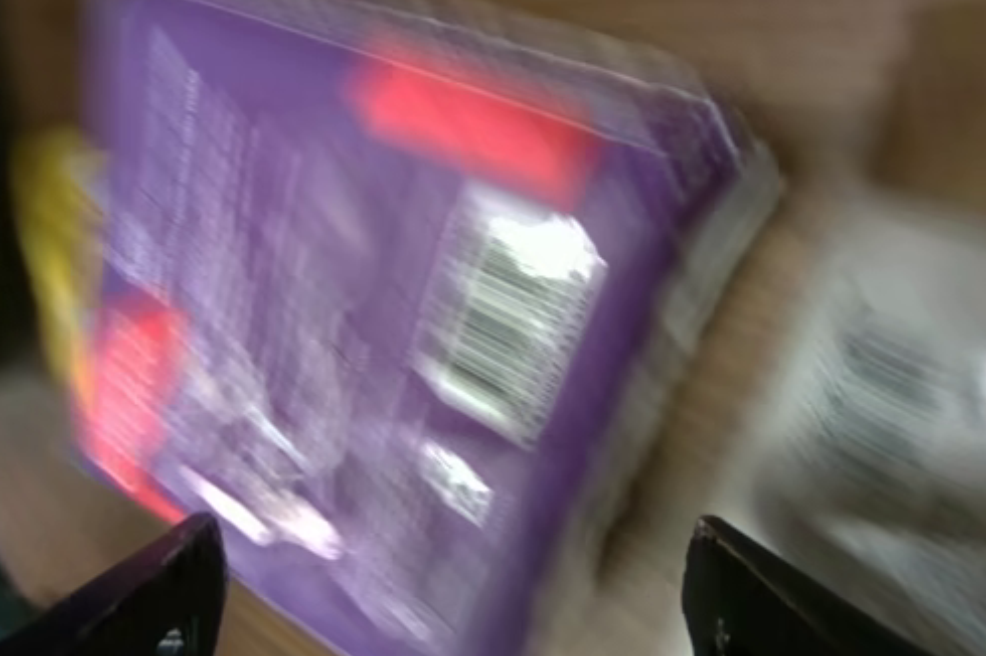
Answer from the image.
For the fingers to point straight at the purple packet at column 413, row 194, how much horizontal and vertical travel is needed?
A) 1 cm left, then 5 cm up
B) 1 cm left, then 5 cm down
A
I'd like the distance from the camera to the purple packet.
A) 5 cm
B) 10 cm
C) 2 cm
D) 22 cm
B
